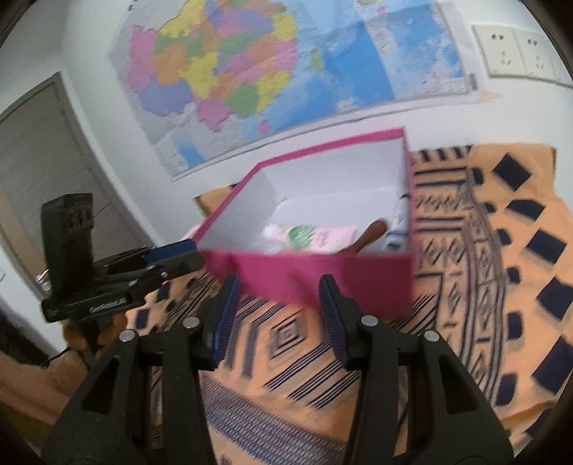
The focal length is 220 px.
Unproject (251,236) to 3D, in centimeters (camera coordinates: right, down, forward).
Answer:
(-5.0, 2.2, 41.7)

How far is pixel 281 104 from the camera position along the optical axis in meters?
0.38

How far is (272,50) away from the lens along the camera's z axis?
30.6cm

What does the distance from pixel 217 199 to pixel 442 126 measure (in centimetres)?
58.8

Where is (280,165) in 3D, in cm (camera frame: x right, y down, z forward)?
(0.6, -11.6, 42.3)

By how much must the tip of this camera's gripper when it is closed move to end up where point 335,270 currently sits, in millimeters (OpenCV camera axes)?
(46, 1, 44)

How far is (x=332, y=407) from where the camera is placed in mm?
145

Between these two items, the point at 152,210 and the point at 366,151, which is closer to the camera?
the point at 366,151

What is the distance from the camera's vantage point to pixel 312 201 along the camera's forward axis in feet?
1.42

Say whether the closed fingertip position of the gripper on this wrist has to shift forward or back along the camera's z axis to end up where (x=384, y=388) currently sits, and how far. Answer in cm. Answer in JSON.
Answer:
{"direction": "back", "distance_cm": 8.6}

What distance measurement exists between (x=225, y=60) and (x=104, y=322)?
0.49 m

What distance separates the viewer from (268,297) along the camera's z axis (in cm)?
28.7

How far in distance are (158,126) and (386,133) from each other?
26.90 inches

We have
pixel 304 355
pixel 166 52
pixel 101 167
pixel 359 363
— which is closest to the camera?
pixel 359 363

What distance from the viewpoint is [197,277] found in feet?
1.38

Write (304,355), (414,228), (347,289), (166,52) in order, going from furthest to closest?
1. (166,52)
2. (304,355)
3. (347,289)
4. (414,228)

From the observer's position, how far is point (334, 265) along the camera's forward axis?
16.8 centimetres

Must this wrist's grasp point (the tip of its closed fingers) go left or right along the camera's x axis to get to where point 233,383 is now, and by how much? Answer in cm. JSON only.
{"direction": "left", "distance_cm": 5.3}

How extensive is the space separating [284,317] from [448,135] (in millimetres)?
375

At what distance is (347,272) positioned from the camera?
0.17 metres

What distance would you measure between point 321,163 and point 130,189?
1.25 meters

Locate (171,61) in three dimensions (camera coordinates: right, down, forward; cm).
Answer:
(-27.5, -42.4, 40.5)

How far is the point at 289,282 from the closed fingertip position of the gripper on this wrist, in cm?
9.7

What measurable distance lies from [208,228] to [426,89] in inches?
16.30

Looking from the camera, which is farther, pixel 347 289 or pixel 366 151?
pixel 366 151

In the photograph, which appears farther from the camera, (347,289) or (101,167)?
(101,167)

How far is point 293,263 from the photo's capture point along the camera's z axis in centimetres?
19.2
